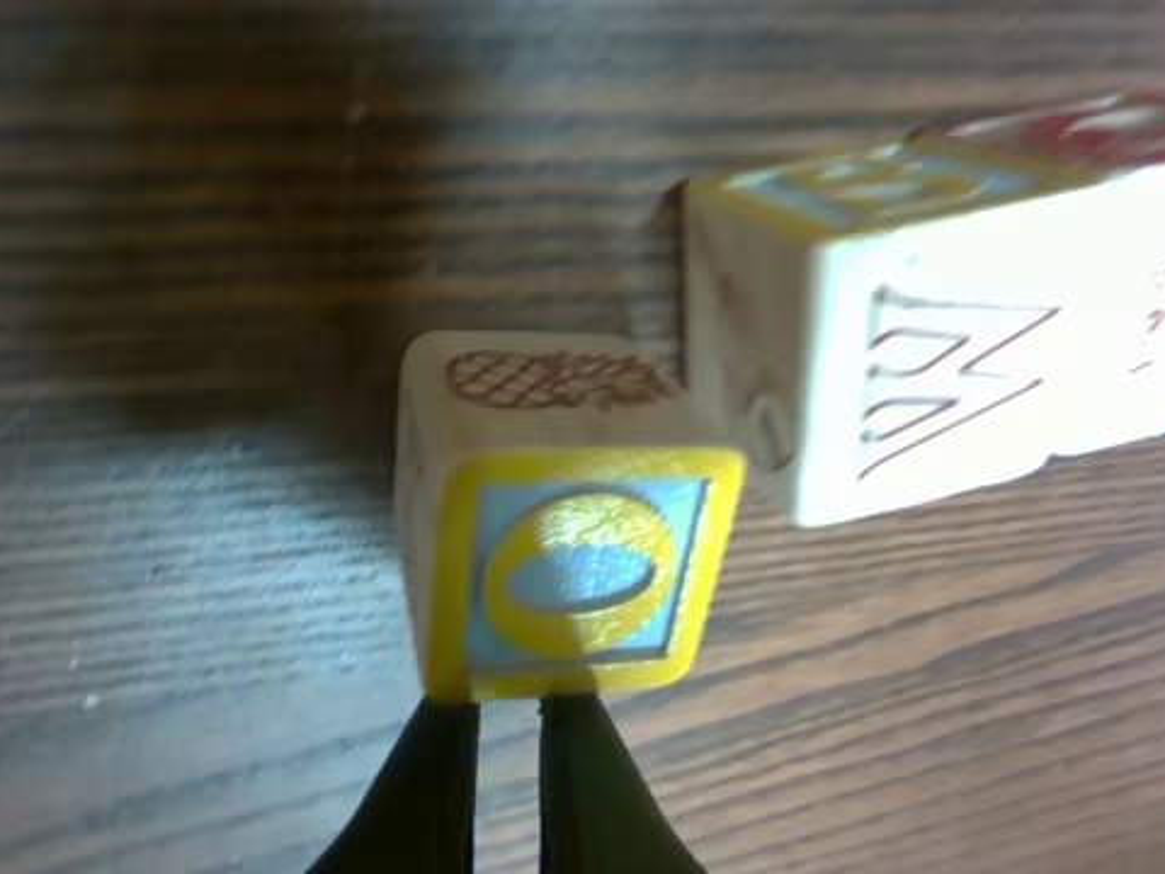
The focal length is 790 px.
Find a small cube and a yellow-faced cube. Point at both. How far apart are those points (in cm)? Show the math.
Small cube: pixel (896, 265), depth: about 7.0 cm
Yellow-faced cube: pixel (569, 469), depth: about 7.1 cm
Difference across the image: about 3.4 cm
Depth difference = 7.1 - 7.0 = 0.1 cm
Straight-line distance = sqrt(difference across the image^2 + depth difference^2) = sqrt(3.4^2 + 0.1^2) = 3.4 cm
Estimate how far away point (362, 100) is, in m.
0.081
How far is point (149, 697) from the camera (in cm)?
11.1
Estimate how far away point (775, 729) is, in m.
0.143
